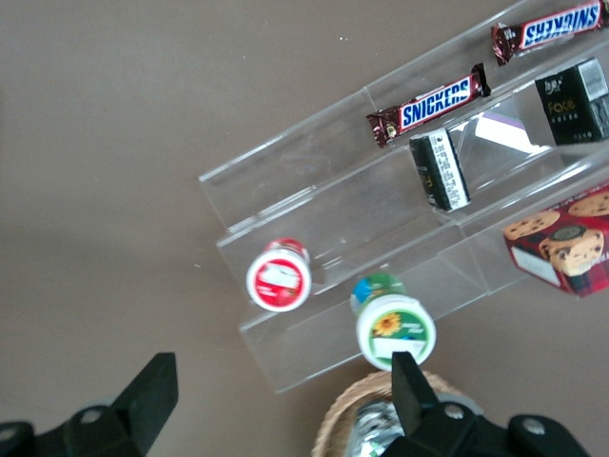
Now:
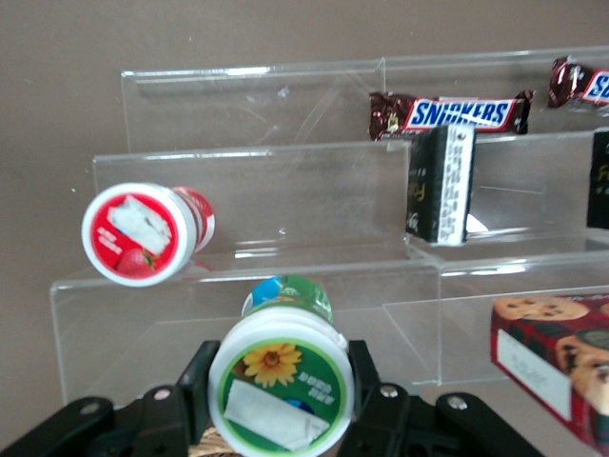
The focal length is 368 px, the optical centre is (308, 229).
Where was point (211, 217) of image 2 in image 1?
[303, 249]
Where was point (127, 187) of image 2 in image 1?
[262, 258]
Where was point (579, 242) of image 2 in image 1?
[556, 158]
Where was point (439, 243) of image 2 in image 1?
[453, 209]
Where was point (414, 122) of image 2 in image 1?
[405, 123]
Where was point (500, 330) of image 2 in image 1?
[512, 248]
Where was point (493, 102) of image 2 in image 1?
[456, 83]
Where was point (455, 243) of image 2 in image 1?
[463, 204]
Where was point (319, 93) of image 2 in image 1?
[330, 129]
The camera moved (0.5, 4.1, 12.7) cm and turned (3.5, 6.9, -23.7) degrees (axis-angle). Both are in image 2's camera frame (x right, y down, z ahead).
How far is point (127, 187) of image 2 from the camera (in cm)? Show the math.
Match in image 1: (262, 258)
Lens distortion: small
With the camera's turn undone = (262, 258) rotated by (-3.5, -6.9, 23.7) degrees = (204, 250)
Parallax in x = 204 − 127 = 77 px
Pixels from centre = 204 − 308 = -104 px
Depth = (focal length × move right − pixels from centre × move ahead) / parallax = (368 × 0.5 − (-104) × 12.7) / 77 = (184 − (-1320.8)) / 77 = 1504.8 / 77 = 19.5 cm
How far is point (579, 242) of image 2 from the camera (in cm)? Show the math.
Match in image 1: (556, 158)
Lens distortion: small
With the camera's turn undone = (556, 158) rotated by (-3.5, -6.9, 23.7) degrees = (499, 274)
Parallax in x = 499 − 579 = -80 px
Pixels from centre = 499 − 308 = 191 px
Depth = (focal length × move right − pixels from centre × move ahead) / parallax = (368 × 0.5 − 191 × 12.7) / (-80) = (184 − 2425.7) / (-80) = -2241.7 / (-80) = 28.0 cm
